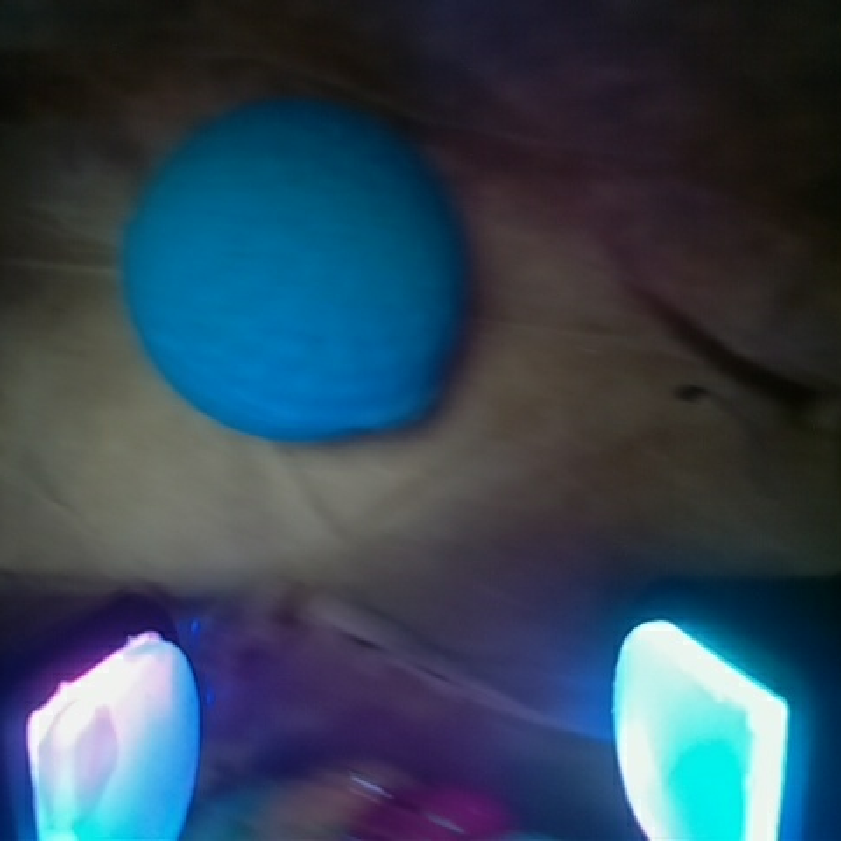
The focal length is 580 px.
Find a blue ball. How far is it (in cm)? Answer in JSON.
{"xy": [293, 267], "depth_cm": 6.0}
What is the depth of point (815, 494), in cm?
7.9
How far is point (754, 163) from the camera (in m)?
0.07
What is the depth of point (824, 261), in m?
0.07
